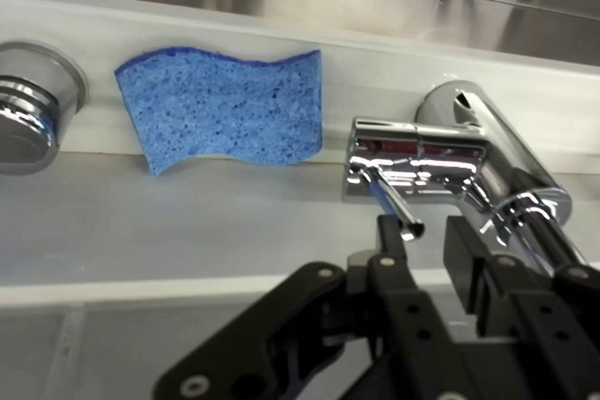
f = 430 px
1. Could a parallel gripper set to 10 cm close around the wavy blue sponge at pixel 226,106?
Yes
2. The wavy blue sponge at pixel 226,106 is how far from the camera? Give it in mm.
243 mm or so.
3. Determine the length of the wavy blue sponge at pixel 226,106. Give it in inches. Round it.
Probably 4 in.
